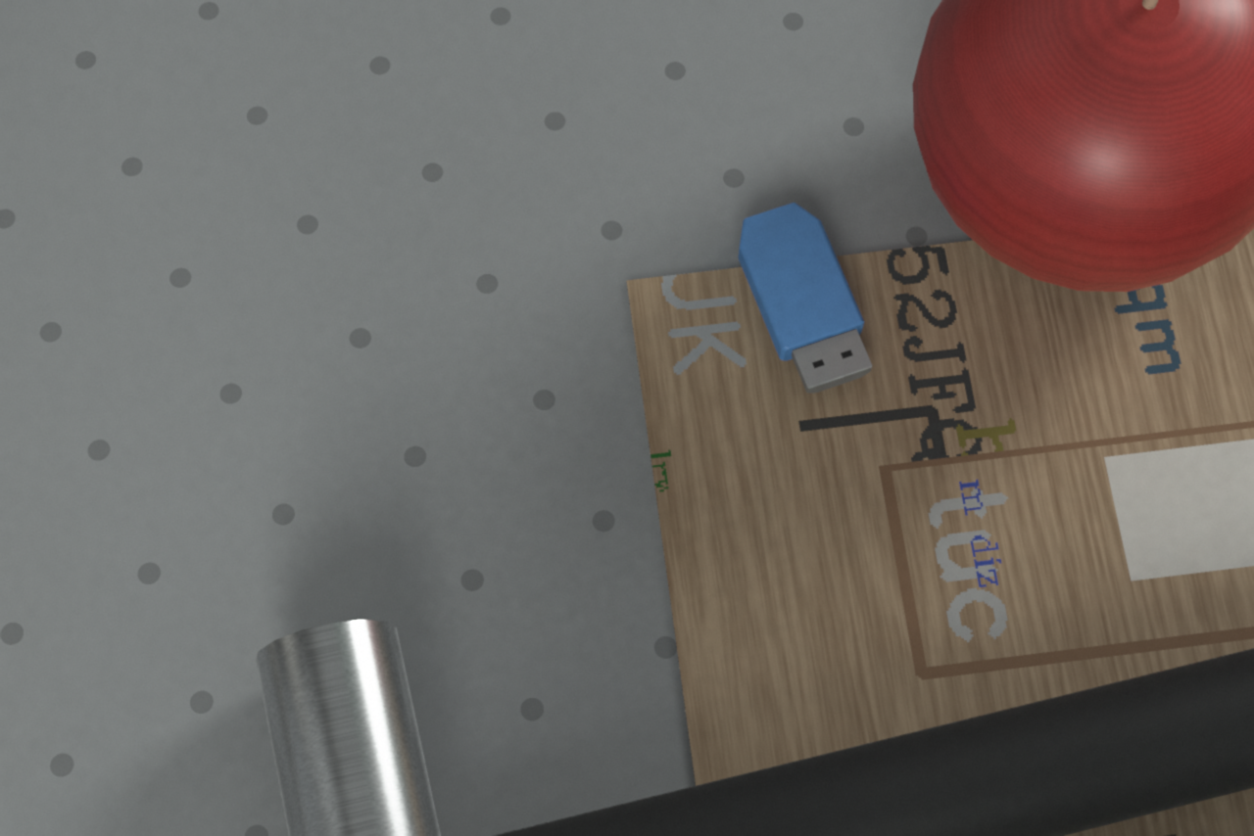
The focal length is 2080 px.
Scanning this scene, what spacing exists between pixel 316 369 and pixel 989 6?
0.500 ft

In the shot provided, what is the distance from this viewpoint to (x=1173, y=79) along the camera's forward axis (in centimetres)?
37.2

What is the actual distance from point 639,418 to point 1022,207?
8.9 cm

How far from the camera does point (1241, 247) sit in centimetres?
43.5

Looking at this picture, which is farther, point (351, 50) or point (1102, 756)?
point (351, 50)

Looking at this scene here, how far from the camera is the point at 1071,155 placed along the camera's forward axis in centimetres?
37.7

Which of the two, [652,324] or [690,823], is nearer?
[690,823]

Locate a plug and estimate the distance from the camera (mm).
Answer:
(803, 297), 424 mm

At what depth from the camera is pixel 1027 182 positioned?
383 millimetres

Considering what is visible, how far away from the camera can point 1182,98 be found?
0.37m

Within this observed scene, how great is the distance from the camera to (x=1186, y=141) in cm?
37.4

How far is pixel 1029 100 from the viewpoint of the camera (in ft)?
1.24

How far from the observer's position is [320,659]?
0.38 m

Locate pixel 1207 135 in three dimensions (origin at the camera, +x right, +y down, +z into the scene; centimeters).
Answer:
(10.4, -5.1, 37.4)

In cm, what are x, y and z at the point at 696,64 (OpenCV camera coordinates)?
(1.5, -7.7, 45.1)

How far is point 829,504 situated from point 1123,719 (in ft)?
0.24

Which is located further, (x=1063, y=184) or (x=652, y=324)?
(x=652, y=324)

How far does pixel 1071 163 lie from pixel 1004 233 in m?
0.02
